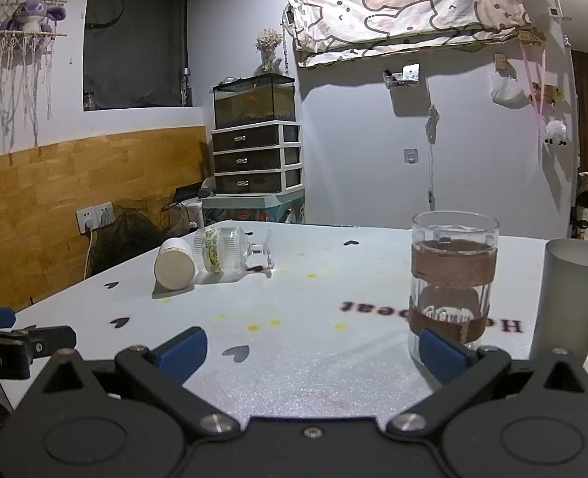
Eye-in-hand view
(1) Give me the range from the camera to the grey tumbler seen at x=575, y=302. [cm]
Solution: Its depth is about 16.9 centimetres.
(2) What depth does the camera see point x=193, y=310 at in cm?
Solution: Around 39.4 centimetres.
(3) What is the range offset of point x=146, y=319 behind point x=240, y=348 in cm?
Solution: That's about 6.7 centimetres.
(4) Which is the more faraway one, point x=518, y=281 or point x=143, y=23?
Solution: Point x=143, y=23 sits farther back.
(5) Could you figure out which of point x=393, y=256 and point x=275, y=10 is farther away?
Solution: Point x=275, y=10 is farther.
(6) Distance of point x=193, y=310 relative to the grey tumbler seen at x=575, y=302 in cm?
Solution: ~40.3 centimetres
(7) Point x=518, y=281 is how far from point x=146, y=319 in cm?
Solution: Best guess: 49.6 centimetres.
